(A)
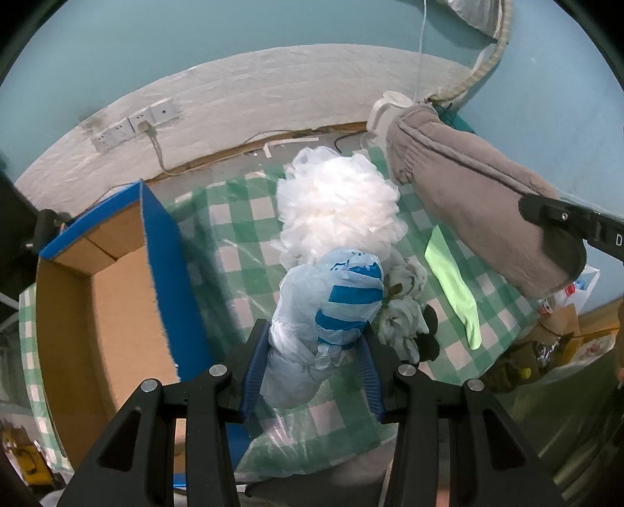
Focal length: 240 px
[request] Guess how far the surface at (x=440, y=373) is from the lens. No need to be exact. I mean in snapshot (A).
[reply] 24 cm
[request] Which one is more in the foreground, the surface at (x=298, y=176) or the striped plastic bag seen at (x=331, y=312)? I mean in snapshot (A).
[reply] the striped plastic bag seen at (x=331, y=312)
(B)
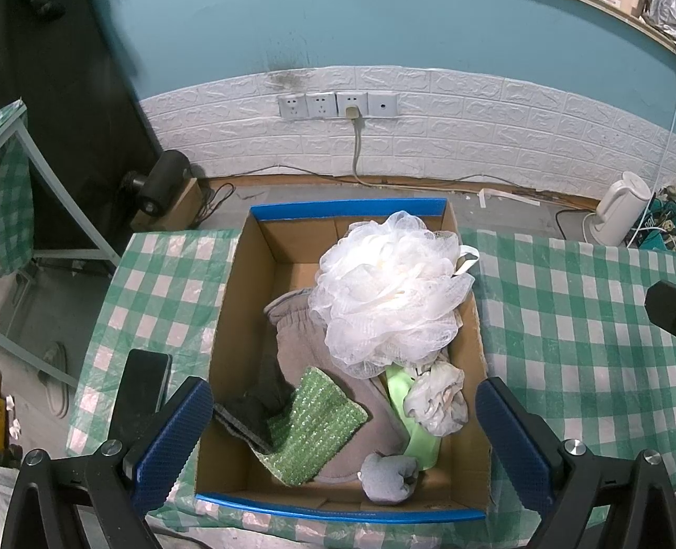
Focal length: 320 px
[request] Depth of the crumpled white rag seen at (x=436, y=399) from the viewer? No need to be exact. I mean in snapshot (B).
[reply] 27 cm
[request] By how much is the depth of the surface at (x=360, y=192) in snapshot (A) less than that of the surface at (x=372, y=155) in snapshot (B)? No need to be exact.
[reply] 73 cm
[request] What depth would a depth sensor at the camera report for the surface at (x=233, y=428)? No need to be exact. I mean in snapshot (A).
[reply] 18 cm
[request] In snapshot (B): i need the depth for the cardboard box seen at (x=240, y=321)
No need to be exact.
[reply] 32 cm
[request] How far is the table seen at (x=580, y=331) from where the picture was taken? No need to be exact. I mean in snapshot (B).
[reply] 34 cm
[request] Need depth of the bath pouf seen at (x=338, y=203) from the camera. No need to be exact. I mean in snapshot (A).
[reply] 22 cm
